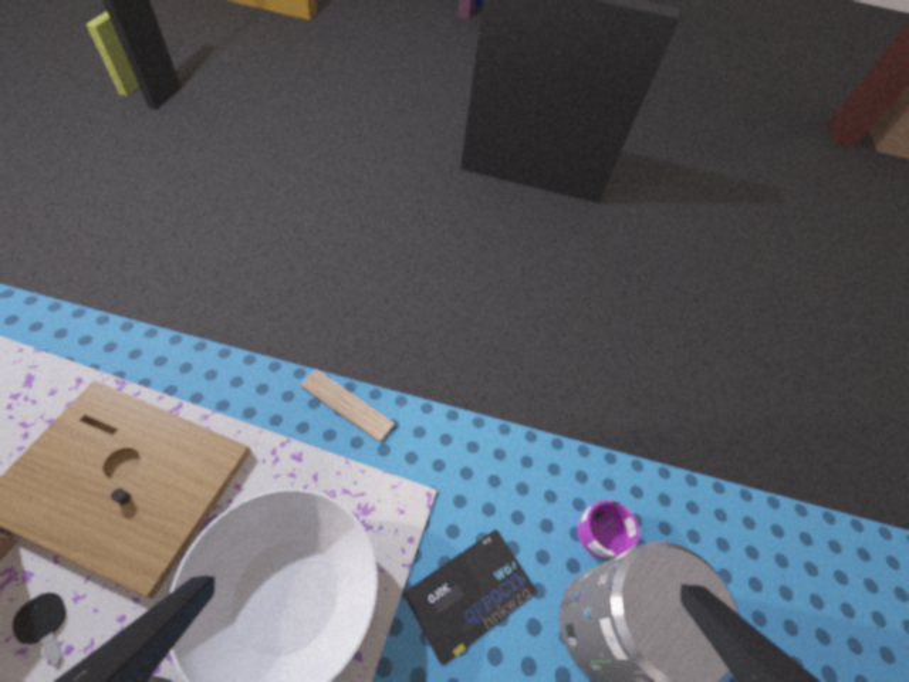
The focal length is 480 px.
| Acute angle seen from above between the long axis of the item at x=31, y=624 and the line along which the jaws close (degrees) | 49 |
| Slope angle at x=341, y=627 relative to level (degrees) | 39 |
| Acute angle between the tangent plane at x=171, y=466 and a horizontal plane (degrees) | 0 |
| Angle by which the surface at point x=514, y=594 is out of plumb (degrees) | 90 |
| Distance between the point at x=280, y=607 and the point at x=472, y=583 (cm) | 14 |
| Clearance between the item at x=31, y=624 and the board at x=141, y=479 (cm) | 2 |
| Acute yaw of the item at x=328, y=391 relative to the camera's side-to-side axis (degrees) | 34 |
